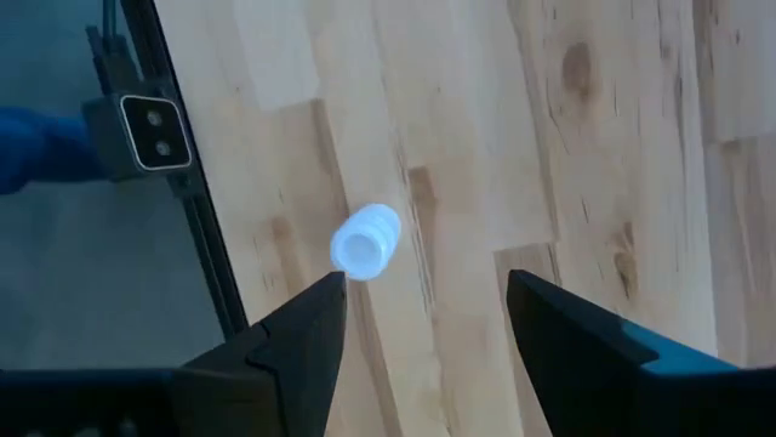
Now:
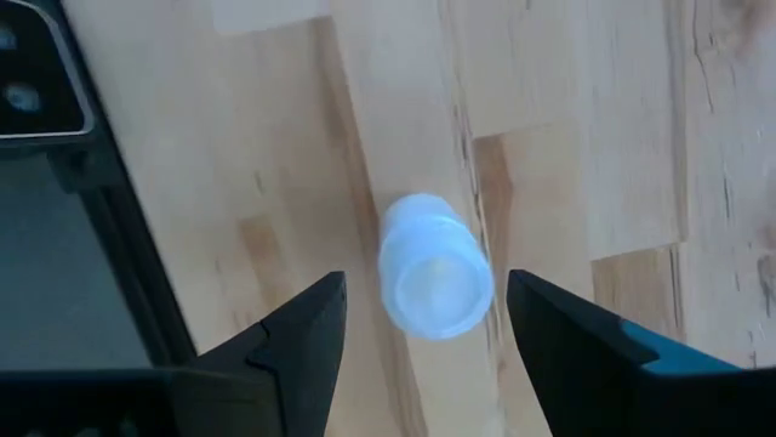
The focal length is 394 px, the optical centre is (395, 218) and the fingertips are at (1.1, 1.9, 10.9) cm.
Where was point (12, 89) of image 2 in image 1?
[159, 144]
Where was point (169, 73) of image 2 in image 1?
[233, 131]
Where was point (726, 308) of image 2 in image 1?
[595, 290]
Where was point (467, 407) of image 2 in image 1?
[413, 351]
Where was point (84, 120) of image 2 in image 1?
[189, 158]
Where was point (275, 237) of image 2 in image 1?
[290, 227]
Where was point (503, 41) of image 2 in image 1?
[425, 111]
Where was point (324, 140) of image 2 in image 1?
[318, 170]
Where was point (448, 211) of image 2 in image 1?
[393, 216]
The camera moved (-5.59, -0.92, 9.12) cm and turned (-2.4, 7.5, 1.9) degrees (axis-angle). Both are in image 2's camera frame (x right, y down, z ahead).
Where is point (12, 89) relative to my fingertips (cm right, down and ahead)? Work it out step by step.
Same point in image 1: (159, 144)
Lens distortion: small
With the camera's turn undone = (159, 144) rotated by (2.4, -7.5, -1.9) degrees = (77, 128)
Parallax in x = 77 - 12 = 65 px
Pixels from centre = 77 - 395 = -318 px
Depth = (focal length · move right - pixels from centre · move ahead) / parallax = (394 · (-5.59) - (-318) · 9.12) / 65 = (-2202.46 - (-2900.16)) / 65 = 697.7 / 65 = 10.7 cm
Right of the camera = (x - centre x) · depth / focal length = (12 - 395) · 10.7 / 394 = -10.4 cm
Down from the camera = (y - centre y) · depth / focal length = (89 - 218) · 10.7 / 394 = -3.5 cm
Offset = (right, down, depth) - fingertips = (-10.4, -3.5, 10.7) - (1.1, 1.9, 10.9) = (-11.5, -5.4, -0.2) cm
Would closing now pinch that exact spot? no
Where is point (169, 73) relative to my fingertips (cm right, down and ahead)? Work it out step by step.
Same point in image 1: (233, 131)
Lens distortion: small
With the camera's turn undone = (233, 131) rotated by (2.4, -7.5, -1.9) degrees = (163, 114)
Parallax in y = 114 - 73 = 41 px
Pixels from centre = 114 - 218 = -104 px
Depth = (focal length · move down - pixels from centre · move ahead) / parallax = (394 · (-0.92) - (-104) · 9.12) / 41 = (-362.48 - (-948.48)) / 41 = 586 / 41 = 14.3 cm
Right of the camera = (x - centre x) · depth / focal length = (169 - 395) · 14.3 / 394 = -8.2 cm
Down from the camera = (y - centre y) · depth / focal length = (73 - 218) · 14.3 / 394 = -5.3 cm
Offset = (right, down, depth) - fingertips = (-8.2, -5.3, 14.3) - (1.1, 1.9, 10.9) = (-9.3, -7.2, 3.4) cm
Would closing now pinch that exact spot? no
